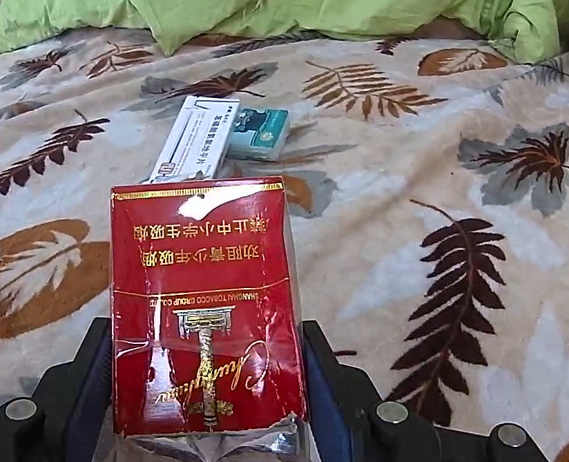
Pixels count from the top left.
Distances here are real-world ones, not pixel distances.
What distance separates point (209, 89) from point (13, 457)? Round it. 44cm
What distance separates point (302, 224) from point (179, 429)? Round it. 19cm
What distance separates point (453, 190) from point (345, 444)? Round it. 27cm
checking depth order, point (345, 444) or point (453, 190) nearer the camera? Point (345, 444)
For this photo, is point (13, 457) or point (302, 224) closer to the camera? Point (13, 457)
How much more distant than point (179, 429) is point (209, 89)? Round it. 35cm
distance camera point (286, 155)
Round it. 35cm
